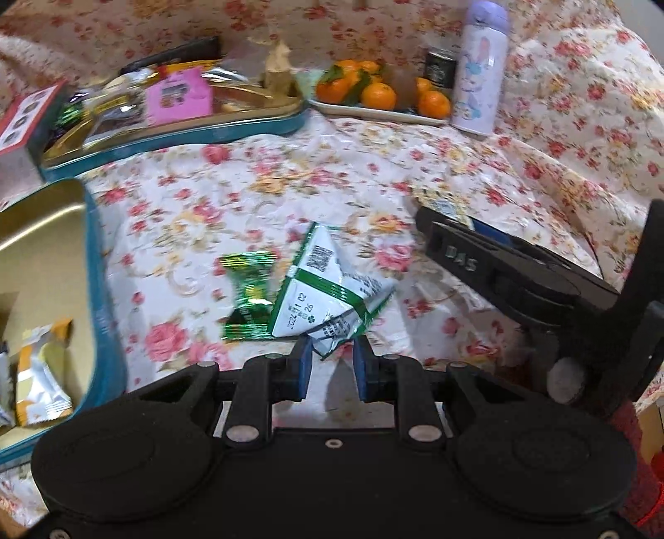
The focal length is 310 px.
[request] Depth to the green-and-white packet at <332, 294>, please. Reply in plain English.
[reply] Seen from the camera, the green-and-white packet at <332, 294> lies at a depth of 16.2 centimeters.
[request] Depth to the teal tin at <93, 265>, please. Reply in plain English.
[reply] Seen from the camera, the teal tin at <93, 265> lies at a depth of 14.9 centimeters.
[request] Depth to the point at <443, 362>, please. Reply in plain English.
[reply] Seen from the camera, the point at <443, 362> lies at a depth of 17.9 centimeters.
[request] Depth to the point at <90, 248>, please. Reply in plain English.
[reply] Seen from the camera, the point at <90, 248> lies at a depth of 15.4 centimeters.
